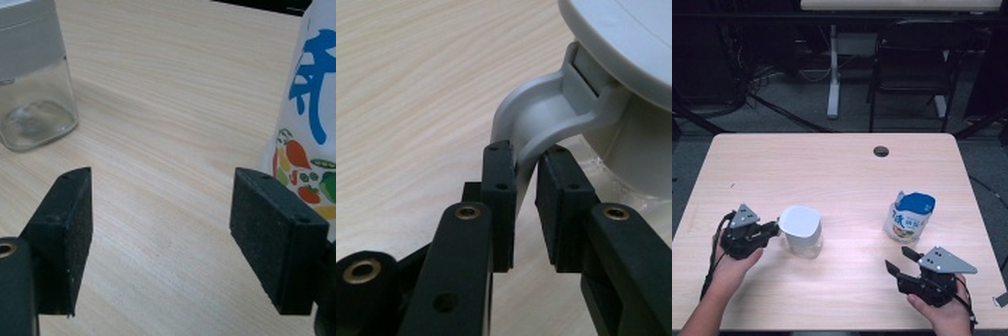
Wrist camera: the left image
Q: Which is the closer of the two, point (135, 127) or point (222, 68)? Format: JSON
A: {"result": "point (135, 127)"}
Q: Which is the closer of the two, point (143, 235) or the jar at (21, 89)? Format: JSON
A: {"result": "point (143, 235)"}
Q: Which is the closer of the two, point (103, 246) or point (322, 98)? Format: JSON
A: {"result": "point (322, 98)"}
